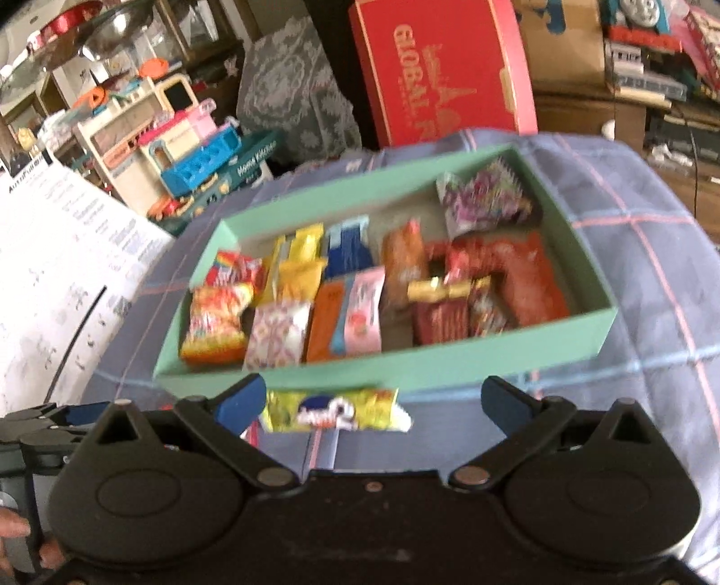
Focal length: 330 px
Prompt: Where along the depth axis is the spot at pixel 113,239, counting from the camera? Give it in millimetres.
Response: About 559 millimeters

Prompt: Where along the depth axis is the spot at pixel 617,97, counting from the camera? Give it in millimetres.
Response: About 465 millimeters

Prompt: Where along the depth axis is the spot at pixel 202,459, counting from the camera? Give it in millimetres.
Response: About 55 millimeters

